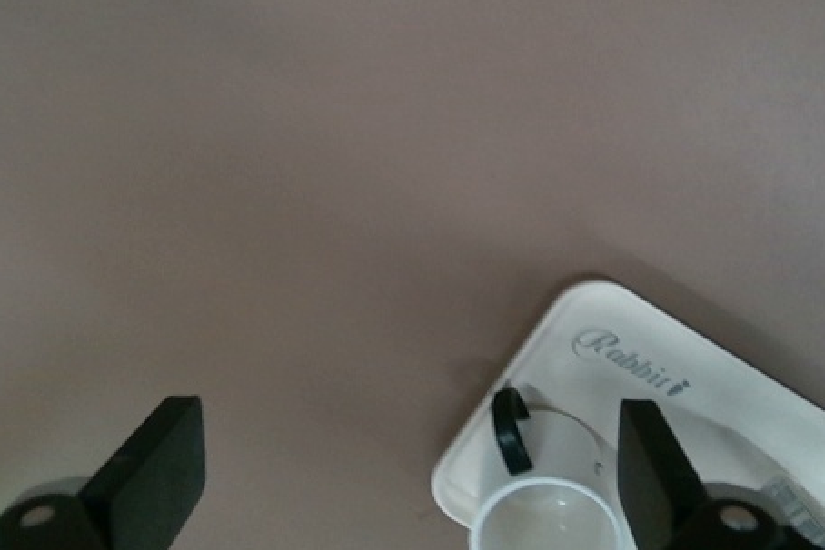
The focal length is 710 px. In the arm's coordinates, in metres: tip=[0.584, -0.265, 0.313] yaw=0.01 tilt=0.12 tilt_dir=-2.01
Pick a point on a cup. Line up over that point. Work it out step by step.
Cup: at (546, 536)
Going straight down, the gripper lands at: (464, 170)
Gap right in the image ≈ 0.055 m
Gap up in the image ≈ -0.250 m
Image right, in the arm's axes = (cos(yaw), sin(yaw)) = (cos(0.01), sin(0.01)) = (1.000, 0.010)
Image up, in the arm's axes = (-sin(yaw), cos(yaw)) = (-0.010, 1.000)
Move = gap right × image right + gap up × image up = 0.055 × (1.000, 0.010) + (-0.250) × (-0.010, 1.000) = (0.058, -0.249) m
Goal = tip + move = (0.584, -0.265) + (0.058, -0.249) = (0.642, -0.514) m
Distance to move = √(0.058² + (-0.249)²) = 0.256 m
Lined up before moving (within 0.02 m)? 0.256 ≥ 0.02, so no
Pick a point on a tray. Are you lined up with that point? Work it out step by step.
Tray: at (722, 373)
Going straight down, the gripper lands at: (464, 170)
Gap right in the image ≈ 0.179 m
Gap up in the image ≈ -0.145 m
Image right, in the arm's axes = (cos(yaw), sin(yaw)) = (cos(0.01), sin(0.01)) = (1.000, 0.010)
Image up, in the arm's axes = (-sin(yaw), cos(yaw)) = (-0.010, 1.000)
Move = gap right × image right + gap up × image up = 0.179 × (1.000, 0.010) + (-0.145) × (-0.010, 1.000) = (0.180, -0.143) m
Goal = tip + move = (0.584, -0.265) + (0.180, -0.143) = (0.764, -0.408) m
Distance to move = √(0.180² + (-0.143)²) = 0.230 m
Lined up (within 0.02 m)? 0.230 ≥ 0.02, so no
